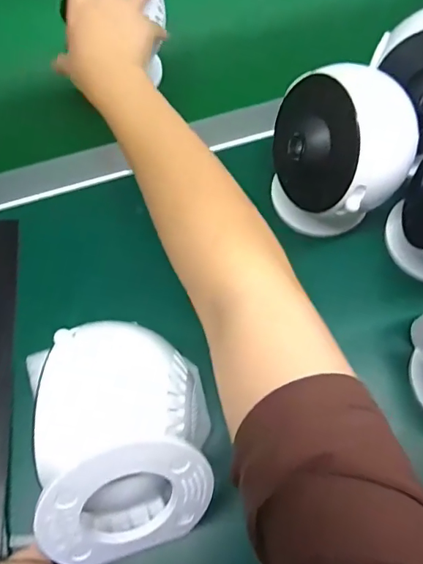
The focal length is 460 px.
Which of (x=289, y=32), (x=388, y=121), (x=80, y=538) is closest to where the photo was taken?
(x=80, y=538)

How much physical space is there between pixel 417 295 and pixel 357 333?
0.057 m

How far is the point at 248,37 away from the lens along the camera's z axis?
1.840ft

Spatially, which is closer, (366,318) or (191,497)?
(191,497)

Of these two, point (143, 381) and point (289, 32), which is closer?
point (143, 381)

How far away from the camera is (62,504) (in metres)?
0.208

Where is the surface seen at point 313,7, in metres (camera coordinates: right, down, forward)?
(0.129, -0.346, 0.584)

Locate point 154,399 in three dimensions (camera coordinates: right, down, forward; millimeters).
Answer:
(-30, 63, 246)

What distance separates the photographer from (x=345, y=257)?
0.406 meters

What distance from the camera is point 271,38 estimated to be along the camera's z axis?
56.4 cm

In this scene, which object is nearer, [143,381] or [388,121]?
[143,381]

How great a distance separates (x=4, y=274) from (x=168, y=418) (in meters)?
0.263

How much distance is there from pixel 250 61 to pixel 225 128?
0.144m

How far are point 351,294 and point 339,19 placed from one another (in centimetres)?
37.5

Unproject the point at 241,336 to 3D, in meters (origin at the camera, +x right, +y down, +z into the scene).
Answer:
(0.014, 0.025, 0.215)

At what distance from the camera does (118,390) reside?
24.7cm

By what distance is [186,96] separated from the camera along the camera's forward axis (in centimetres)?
51.5

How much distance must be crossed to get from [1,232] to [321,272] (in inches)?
11.63

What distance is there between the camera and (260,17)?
1.891 feet

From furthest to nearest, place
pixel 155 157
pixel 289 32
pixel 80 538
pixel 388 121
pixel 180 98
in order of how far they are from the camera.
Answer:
1. pixel 289 32
2. pixel 180 98
3. pixel 388 121
4. pixel 155 157
5. pixel 80 538

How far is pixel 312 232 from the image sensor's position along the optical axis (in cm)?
40.0

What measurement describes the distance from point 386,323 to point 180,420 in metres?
0.213

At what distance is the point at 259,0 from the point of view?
23.16 inches
